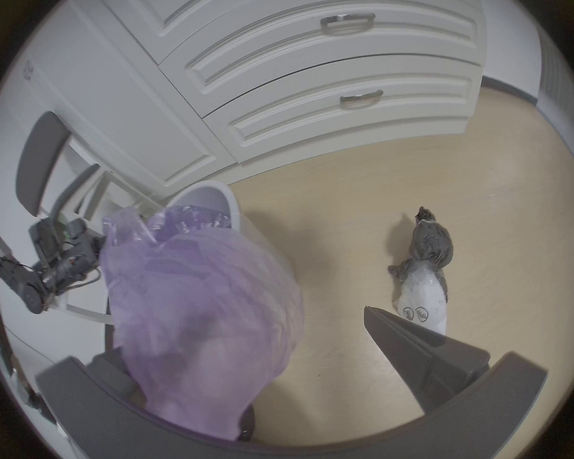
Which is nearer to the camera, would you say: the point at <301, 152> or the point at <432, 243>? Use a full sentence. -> Of the point at <301, 152> and the point at <432, 243>, the shallower in depth is the point at <432, 243>.
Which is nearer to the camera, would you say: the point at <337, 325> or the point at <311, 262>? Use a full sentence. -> Of the point at <337, 325> and the point at <311, 262>, the shallower in depth is the point at <337, 325>.
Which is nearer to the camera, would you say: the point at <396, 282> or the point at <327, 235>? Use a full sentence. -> Of the point at <396, 282> and the point at <327, 235>, the shallower in depth is the point at <396, 282>.
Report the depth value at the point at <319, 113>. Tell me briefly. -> The depth of the point at <319, 113> is 354 millimeters.
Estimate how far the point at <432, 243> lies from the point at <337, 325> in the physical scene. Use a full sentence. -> The distance separating the point at <337, 325> and the point at <432, 243> is roughly 224 millimeters.
